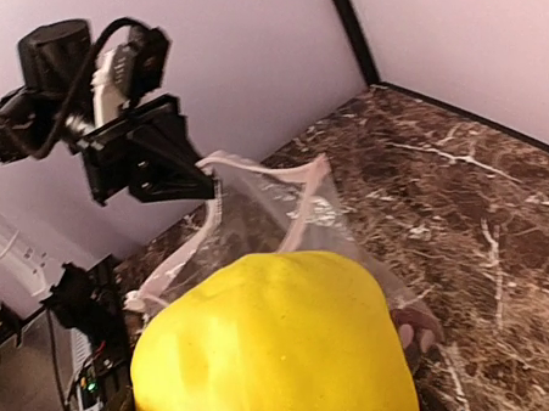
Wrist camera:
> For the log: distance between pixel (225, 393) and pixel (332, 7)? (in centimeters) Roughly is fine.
91 cm
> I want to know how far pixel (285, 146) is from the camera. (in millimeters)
Depth: 869 mm.
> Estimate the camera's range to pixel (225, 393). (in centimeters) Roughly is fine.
7 cm from the camera.
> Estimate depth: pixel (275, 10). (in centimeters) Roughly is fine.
It's roughly 79 cm from the lens.
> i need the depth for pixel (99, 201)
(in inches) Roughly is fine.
It's about 13 in away.
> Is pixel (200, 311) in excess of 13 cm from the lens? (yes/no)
no
